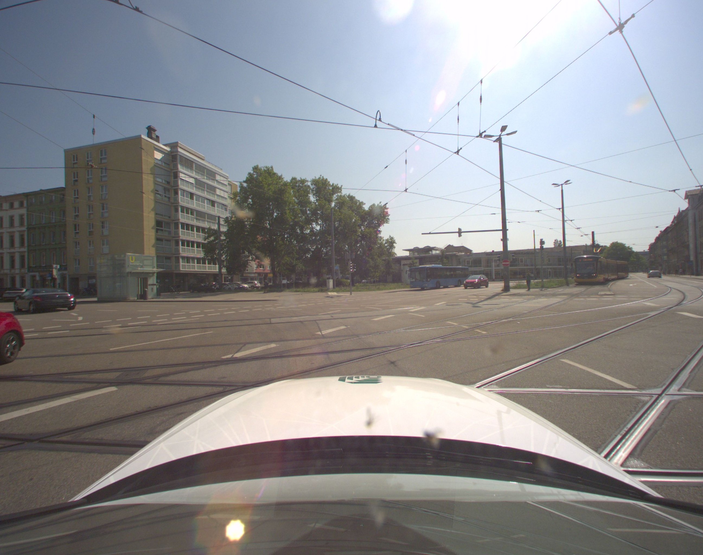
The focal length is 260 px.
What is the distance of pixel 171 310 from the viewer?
14446 millimetres

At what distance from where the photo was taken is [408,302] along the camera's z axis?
15670 mm

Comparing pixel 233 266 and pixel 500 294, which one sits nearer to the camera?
pixel 500 294

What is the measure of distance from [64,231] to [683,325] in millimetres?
66647

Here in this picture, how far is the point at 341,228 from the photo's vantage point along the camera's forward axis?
4492cm

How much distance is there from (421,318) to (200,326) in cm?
785

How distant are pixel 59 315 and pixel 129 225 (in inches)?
1250

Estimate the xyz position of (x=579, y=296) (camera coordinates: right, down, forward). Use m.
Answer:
(13.79, 1.25, 16.28)

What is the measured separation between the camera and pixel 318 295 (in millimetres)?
25429

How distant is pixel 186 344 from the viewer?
21.9 feet

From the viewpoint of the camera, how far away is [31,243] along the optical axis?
144 ft

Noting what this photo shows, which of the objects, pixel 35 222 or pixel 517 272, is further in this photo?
pixel 517 272

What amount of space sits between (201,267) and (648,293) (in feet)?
178

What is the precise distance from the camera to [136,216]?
38.1 m

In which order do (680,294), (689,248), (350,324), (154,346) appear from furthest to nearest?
(689,248) > (680,294) > (350,324) > (154,346)

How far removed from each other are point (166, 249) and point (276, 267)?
17.8 m

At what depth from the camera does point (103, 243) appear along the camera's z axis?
40377 mm

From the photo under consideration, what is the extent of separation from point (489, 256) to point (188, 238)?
6744 centimetres

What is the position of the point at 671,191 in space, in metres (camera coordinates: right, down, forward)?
(16.02, -4.25, 13.39)

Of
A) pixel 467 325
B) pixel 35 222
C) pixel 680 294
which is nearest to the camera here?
pixel 467 325

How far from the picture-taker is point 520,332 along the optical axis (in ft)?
22.3

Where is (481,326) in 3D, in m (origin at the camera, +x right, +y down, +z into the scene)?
(3.68, 1.49, 7.78)

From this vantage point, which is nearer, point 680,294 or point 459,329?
point 459,329
